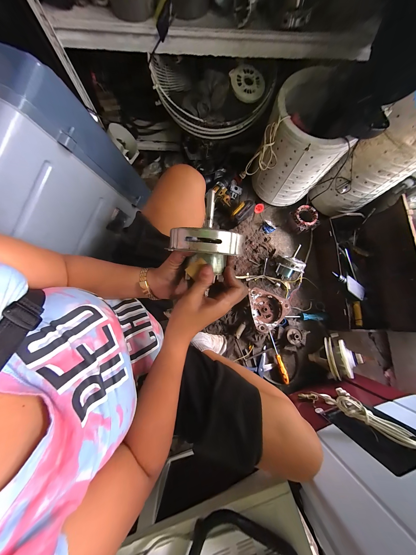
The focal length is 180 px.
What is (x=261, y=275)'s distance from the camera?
2.522 ft

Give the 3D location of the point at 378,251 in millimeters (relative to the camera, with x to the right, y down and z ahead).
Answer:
(675, -102, 699)

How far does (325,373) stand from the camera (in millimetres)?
675

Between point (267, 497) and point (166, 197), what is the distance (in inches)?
27.95

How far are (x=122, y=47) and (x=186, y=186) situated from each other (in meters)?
0.600

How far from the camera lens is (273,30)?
51.5cm

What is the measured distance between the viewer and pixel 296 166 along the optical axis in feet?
1.934

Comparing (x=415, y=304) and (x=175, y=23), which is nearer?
(x=175, y=23)

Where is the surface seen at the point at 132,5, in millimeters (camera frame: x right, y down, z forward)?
(-214, -767, 499)

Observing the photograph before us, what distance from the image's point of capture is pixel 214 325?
2.372 ft

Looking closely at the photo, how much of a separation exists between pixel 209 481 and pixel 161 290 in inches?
25.01

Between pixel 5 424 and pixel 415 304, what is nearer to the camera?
pixel 5 424

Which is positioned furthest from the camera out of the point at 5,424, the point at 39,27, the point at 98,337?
the point at 39,27

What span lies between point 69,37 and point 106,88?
0.184 metres

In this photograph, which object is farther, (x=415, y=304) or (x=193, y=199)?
(x=415, y=304)

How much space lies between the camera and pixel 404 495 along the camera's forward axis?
288 mm

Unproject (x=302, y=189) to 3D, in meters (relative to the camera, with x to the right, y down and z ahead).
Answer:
(0.378, -0.352, 0.711)

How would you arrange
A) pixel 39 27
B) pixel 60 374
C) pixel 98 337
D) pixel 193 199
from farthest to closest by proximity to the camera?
pixel 39 27, pixel 193 199, pixel 98 337, pixel 60 374

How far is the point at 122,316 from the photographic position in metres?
0.318

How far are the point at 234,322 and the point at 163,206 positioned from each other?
0.521 meters

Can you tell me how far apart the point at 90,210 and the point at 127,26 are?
21.13 inches

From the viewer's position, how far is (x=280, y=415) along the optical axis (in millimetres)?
375

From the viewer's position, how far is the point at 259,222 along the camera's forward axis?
0.846 m
